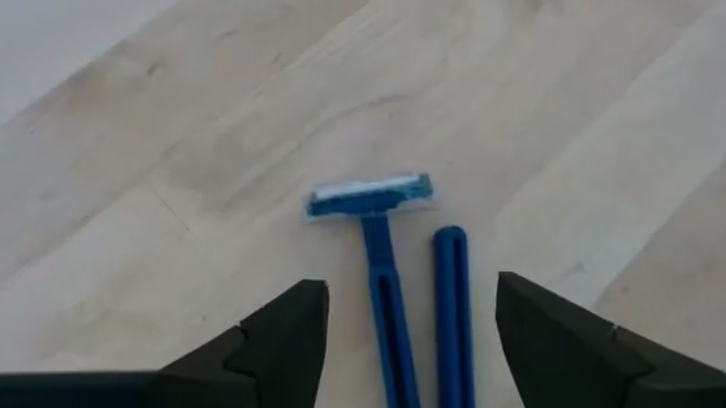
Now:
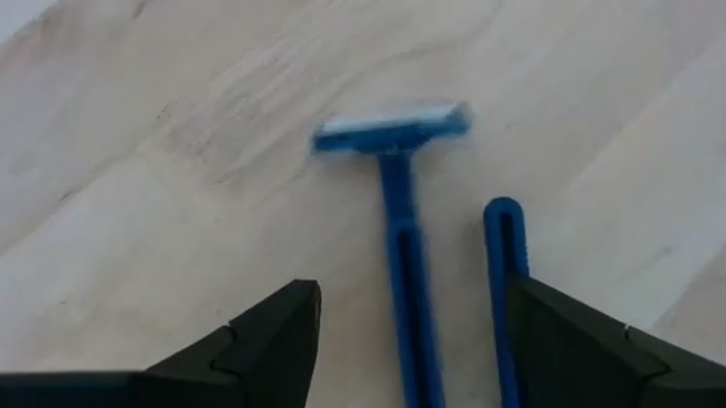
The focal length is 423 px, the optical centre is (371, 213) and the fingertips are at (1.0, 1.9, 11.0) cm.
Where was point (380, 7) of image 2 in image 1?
[348, 67]
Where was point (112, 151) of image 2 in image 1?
[125, 181]
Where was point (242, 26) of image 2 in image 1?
[235, 82]
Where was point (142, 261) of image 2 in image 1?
[145, 273]
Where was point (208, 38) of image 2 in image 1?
[207, 91]
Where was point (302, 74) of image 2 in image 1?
[283, 120]
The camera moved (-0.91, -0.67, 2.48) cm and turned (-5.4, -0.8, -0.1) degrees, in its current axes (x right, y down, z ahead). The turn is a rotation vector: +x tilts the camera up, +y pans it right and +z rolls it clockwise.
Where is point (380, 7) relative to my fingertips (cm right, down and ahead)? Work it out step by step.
Match in image 1: (348, 67)
Lens distortion: small
With the camera's turn undone = (348, 67) rotated by (5.4, 0.8, 0.1) degrees = (353, 21)
Parallax in x = 353 - 380 = -27 px
Pixels from centre = 353 - 371 = -18 px
Depth = (focal length · move right - pixels from centre · move ahead) / parallax = (423 · (-0.91) - (-18) · 2.48) / (-27) = (-384.93 - (-44.64)) / (-27) = -340.29 / (-27) = 12.6 cm
Right of the camera = (x - centre x) · depth / focal length = (380 - 371) · 12.6 / 423 = 0.3 cm
Down from the camera = (y - centre y) · depth / focal length = (7 - 213) · 12.6 / 423 = -6.1 cm
From the fingertips = (right, down, depth) - fingertips = (0.3, -6.1, 12.6) - (1.0, 1.9, 11.0) = (-0.7, -8.0, 1.6) cm
Would closing now pinch that exact spot? no
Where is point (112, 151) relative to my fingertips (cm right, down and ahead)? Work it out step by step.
Match in image 1: (125, 181)
Lens distortion: small
With the camera's turn undone = (125, 181) rotated by (5.4, 0.8, 0.1) degrees = (130, 140)
Parallax in x = 130 - 112 = 18 px
Pixels from centre = 130 - 371 = -241 px
Depth = (focal length · move right - pixels from centre · move ahead) / parallax = (423 · (-0.91) - (-241) · 2.48) / 18 = (-384.93 - (-597.68)) / 18 = 212.75 / 18 = 11.8 cm
Right of the camera = (x - centre x) · depth / focal length = (112 - 371) · 11.8 / 423 = -7.2 cm
Down from the camera = (y - centre y) · depth / focal length = (151 - 213) · 11.8 / 423 = -1.7 cm
From the fingertips = (right, down, depth) - fingertips = (-7.2, -1.7, 11.8) - (1.0, 1.9, 11.0) = (-8.2, -3.6, 0.8) cm
Would closing now pinch that exact spot? no
